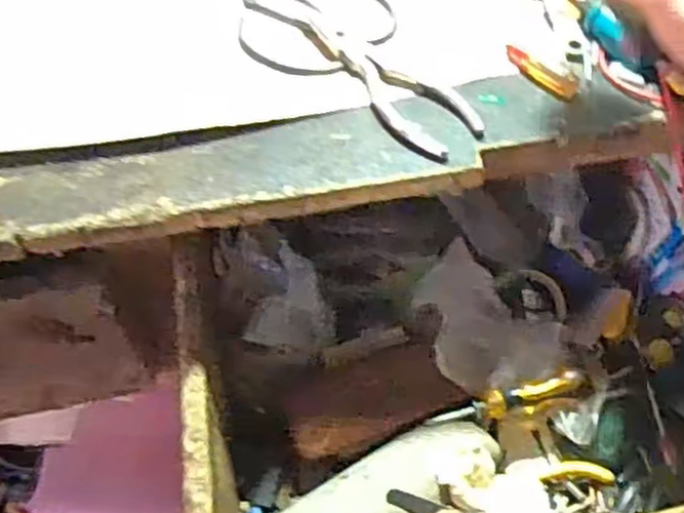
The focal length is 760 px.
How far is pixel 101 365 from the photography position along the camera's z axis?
0.573 m

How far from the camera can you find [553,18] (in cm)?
49.6

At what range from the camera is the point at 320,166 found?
1.437ft

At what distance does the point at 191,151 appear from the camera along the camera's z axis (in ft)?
1.482

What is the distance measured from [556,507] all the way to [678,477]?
8.3 cm

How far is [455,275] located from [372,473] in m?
0.152

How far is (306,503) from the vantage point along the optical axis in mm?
465

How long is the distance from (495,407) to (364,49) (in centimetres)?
25.0

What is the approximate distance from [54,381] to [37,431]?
277 mm

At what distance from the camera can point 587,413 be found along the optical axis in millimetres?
496

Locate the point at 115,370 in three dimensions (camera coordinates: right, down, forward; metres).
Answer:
(-0.157, 0.082, 0.580)

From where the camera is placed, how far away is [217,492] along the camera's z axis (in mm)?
440

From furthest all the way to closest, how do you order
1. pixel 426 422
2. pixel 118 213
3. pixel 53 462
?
pixel 53 462
pixel 426 422
pixel 118 213

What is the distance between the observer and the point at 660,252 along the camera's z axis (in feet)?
1.804

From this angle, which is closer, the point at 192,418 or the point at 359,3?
the point at 192,418

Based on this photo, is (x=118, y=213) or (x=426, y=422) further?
(x=426, y=422)

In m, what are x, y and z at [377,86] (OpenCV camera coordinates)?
(0.024, -0.104, 0.465)

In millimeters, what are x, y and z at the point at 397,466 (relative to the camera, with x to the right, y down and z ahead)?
(37, 132, 479)

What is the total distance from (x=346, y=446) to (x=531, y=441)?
137 millimetres

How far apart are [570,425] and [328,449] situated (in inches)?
6.39

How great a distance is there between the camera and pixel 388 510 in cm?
46.0

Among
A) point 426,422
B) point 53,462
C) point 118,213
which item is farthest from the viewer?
point 53,462
